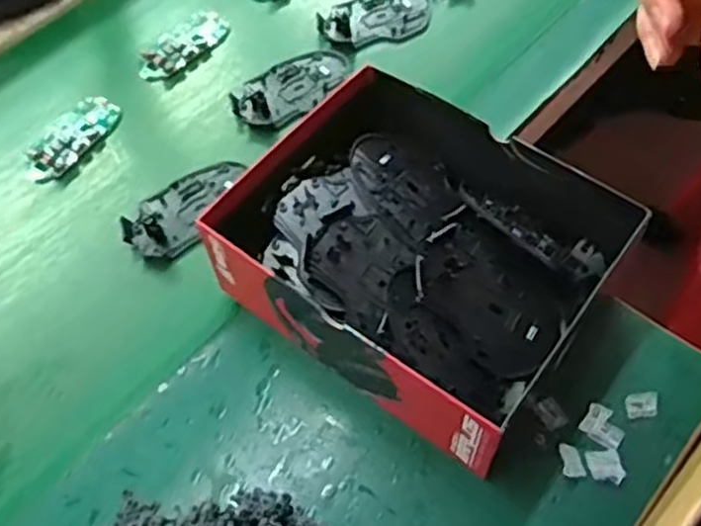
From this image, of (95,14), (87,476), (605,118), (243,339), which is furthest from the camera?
(605,118)

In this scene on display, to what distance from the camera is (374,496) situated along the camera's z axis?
46.9cm

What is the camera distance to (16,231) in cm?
61.1

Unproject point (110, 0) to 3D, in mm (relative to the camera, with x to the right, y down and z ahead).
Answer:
(-250, -273, 762)

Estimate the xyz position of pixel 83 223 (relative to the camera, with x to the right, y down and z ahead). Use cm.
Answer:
(-22.2, -3.3, 61.1)

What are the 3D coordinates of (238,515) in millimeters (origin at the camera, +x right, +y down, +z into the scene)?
(-71, 160, 462)

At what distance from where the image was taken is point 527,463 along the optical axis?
1.564 ft

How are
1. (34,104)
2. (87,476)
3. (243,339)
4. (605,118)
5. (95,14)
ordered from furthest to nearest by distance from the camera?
(605,118) > (95,14) > (34,104) > (243,339) > (87,476)

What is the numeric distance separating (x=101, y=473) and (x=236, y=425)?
9.3 centimetres

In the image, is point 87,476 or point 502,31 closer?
point 87,476

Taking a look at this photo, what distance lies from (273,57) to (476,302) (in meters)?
0.345

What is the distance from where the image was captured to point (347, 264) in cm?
51.9

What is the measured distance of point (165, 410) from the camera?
508 mm

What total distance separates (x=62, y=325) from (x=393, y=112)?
301 millimetres

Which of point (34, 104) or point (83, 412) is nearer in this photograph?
point (83, 412)

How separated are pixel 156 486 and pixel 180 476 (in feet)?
0.053

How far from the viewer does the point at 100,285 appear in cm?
57.7

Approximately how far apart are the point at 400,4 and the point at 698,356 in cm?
44.7

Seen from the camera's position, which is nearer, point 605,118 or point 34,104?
point 34,104

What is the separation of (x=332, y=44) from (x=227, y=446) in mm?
403

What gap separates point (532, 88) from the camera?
25.53 inches

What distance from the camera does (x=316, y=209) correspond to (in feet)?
1.768

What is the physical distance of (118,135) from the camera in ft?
2.173
